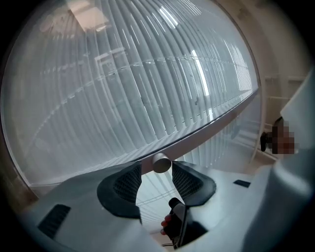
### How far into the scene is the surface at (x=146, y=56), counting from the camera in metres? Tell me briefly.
0.13 m.

